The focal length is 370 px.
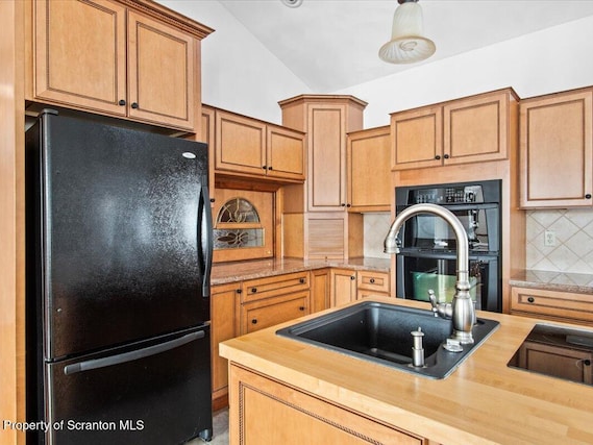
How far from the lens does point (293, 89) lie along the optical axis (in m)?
3.89

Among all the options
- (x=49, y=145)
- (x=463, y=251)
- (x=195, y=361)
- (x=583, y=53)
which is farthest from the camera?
(x=583, y=53)

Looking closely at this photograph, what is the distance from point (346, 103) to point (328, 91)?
1.90 ft

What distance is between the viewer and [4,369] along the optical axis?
5.57 feet

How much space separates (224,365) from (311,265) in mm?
1086

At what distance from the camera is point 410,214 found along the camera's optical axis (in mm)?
1050

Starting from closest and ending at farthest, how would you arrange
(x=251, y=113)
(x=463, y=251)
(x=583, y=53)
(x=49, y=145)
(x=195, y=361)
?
1. (x=463, y=251)
2. (x=49, y=145)
3. (x=195, y=361)
4. (x=583, y=53)
5. (x=251, y=113)

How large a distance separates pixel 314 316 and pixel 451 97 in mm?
2670

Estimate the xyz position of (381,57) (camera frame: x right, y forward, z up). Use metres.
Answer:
(0.47, 2.04, 0.90)

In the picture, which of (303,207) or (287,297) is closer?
(287,297)

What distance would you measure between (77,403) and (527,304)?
2524 mm

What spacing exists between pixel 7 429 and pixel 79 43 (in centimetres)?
177

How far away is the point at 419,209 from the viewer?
1.06m

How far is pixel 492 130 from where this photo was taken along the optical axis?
8.48 feet

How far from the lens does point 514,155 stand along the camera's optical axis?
8.49ft

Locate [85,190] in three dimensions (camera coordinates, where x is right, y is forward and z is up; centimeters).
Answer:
(-89, 157, 14)

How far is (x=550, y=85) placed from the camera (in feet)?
9.13

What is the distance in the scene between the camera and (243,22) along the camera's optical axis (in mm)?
3399

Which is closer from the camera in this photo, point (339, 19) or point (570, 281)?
point (570, 281)

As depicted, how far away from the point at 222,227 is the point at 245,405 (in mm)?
2229

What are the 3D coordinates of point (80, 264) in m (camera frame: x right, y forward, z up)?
(-0.90, 1.54, -0.17)

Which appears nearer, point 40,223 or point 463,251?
point 463,251

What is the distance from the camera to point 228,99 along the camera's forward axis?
333 centimetres
